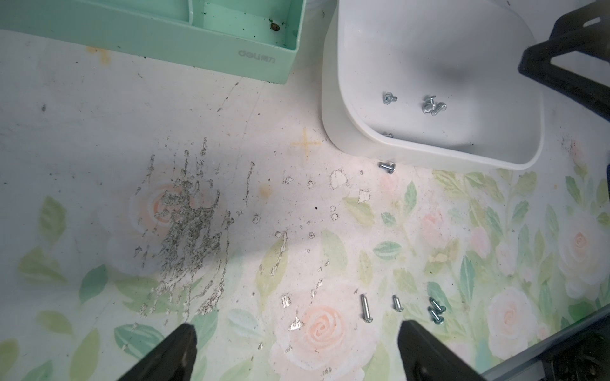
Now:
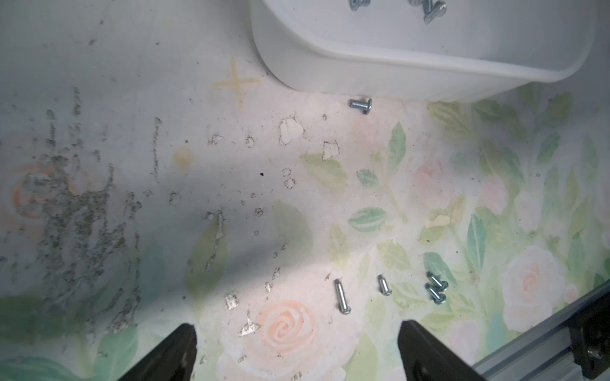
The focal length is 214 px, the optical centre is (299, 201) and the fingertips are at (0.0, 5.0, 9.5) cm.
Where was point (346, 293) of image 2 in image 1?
[369, 306]
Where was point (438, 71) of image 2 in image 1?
[444, 157]
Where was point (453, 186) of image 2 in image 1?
[449, 232]
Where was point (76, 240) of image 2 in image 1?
[188, 240]
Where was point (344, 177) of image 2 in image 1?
[372, 216]
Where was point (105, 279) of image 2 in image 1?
[202, 272]
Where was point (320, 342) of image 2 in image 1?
[347, 344]
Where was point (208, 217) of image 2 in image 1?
[277, 235]
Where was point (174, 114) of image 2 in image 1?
[263, 160]
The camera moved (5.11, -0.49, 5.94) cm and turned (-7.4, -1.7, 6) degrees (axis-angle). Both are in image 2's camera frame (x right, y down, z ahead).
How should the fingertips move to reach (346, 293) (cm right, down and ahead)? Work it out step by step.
In image 1: (369, 306)
Lens distortion: small
With the camera's turn undone = (369, 306) rotated by (7.4, 1.7, -6) degrees = (381, 267)
Shift in x = 381 - 346 = 35 px
Pixels from centre = 381 - 299 = 82 px
Depth = (focal length × move right - pixels from centre × move ahead) / shift = (214 × 5.11 - 82 × 5.94) / 35 = (1093.54 - 487.08) / 35 = 606.46 / 35 = 17.3 cm
Right of the camera ≈ 3.8 cm
Down from the camera ≈ 6.9 cm
From the fingertips = (right, down, depth) - fingertips = (3.8, 6.9, 17.3) - (0.0, 5.0, 9.5) = (3.8, 1.9, 7.8) cm
Would the fingertips close on that exact spot? no
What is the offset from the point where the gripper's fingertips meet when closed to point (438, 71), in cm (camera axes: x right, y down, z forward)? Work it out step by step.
In image 1: (444, 157)
Lens distortion: small
With the camera's turn undone = (444, 157) rotated by (7.4, 1.7, -6) degrees = (452, 109)
Shift in y = 109 - 71 = 38 px
Pixels from centre = 109 - 201 = -92 px
Depth = (focal length × move down - pixels from centre × move ahead) / shift = (214 × (-0.49) - (-92) × 5.94) / 38 = (-104.86 - (-546.48)) / 38 = 441.62 / 38 = 11.6 cm
Right of the camera ≈ 7.6 cm
Down from the camera ≈ -6.6 cm
From the fingertips = (right, down, depth) - fingertips = (7.6, -6.6, 11.6) - (0.0, 5.0, 9.5) = (7.6, -11.6, 2.1) cm
Would the fingertips close on that exact spot? no
